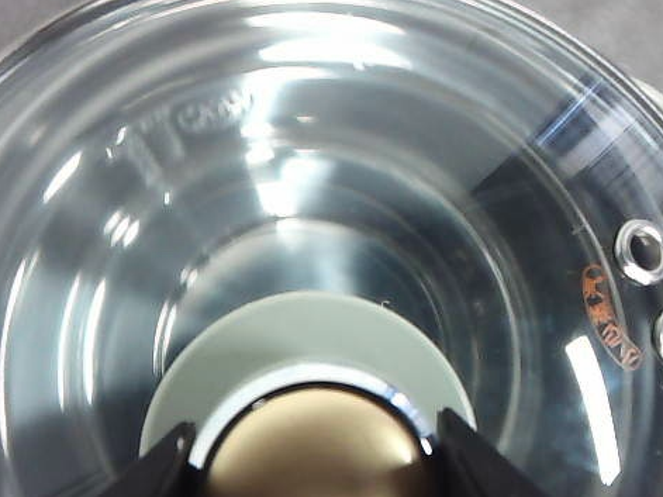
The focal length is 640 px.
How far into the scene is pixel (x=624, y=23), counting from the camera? 0.372 m
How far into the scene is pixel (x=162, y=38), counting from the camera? 0.173 m
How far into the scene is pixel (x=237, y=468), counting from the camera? 0.084 m
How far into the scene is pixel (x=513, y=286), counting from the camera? 0.255 m
